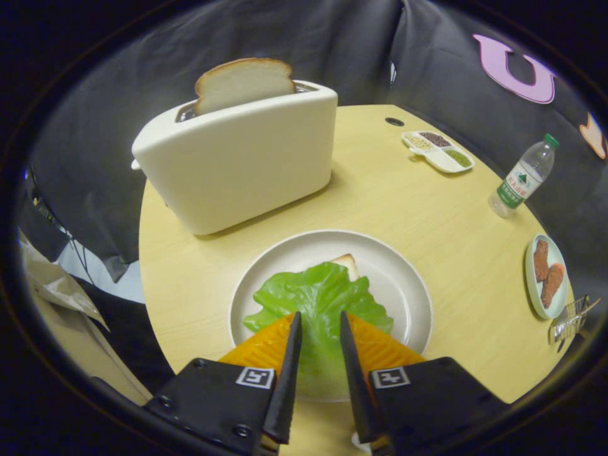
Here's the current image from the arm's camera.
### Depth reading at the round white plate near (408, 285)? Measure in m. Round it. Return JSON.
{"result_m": 0.19}

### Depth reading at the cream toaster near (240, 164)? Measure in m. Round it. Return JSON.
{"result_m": 0.19}

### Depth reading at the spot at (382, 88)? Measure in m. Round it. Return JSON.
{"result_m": 0.63}

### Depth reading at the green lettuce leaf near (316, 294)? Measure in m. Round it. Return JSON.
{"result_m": 0.15}

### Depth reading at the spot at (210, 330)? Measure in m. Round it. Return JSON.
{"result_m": 0.19}

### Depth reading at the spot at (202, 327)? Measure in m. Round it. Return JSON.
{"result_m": 0.19}

